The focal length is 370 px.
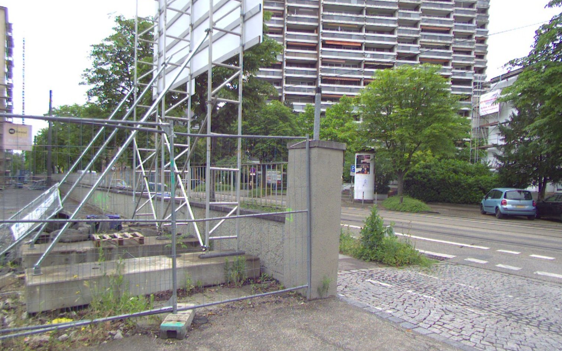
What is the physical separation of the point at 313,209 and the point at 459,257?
19.3ft

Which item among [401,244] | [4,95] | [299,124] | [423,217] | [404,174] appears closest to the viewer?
[401,244]

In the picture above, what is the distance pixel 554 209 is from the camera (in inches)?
744

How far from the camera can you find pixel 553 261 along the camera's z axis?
864 centimetres

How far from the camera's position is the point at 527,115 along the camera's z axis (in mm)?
23959

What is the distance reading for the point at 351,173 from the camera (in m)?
37.2

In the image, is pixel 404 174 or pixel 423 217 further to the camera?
pixel 404 174

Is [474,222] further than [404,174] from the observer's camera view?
No

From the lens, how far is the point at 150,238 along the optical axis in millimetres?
6670

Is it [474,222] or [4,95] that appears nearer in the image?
[474,222]

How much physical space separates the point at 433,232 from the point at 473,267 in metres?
4.63

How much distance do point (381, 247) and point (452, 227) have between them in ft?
22.7

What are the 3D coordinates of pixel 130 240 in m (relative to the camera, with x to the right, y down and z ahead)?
(-2.65, 1.09, 6.33)

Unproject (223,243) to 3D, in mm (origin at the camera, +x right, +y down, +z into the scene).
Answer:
(-1040, 1178, 6545)

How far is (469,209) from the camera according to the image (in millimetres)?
23722

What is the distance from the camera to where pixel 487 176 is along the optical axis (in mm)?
28301

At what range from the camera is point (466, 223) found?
1507 cm

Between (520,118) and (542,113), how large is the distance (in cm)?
452

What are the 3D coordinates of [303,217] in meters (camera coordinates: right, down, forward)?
(0.27, 0.50, 4.64)

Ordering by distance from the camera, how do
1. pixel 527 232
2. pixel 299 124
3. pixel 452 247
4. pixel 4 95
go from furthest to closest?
pixel 4 95
pixel 299 124
pixel 527 232
pixel 452 247

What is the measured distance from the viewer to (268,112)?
40.4 meters

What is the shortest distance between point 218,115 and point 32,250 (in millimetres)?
10941

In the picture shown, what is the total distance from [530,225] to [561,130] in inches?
451
